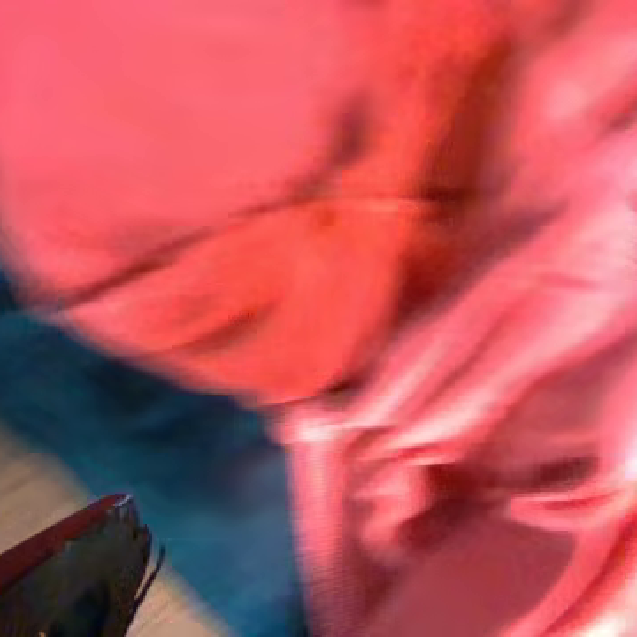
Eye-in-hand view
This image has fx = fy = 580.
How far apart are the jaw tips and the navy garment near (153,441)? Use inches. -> 5.5 in
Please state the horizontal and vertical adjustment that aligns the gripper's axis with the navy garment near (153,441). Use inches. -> 3.4 in to the left; 2.1 in down
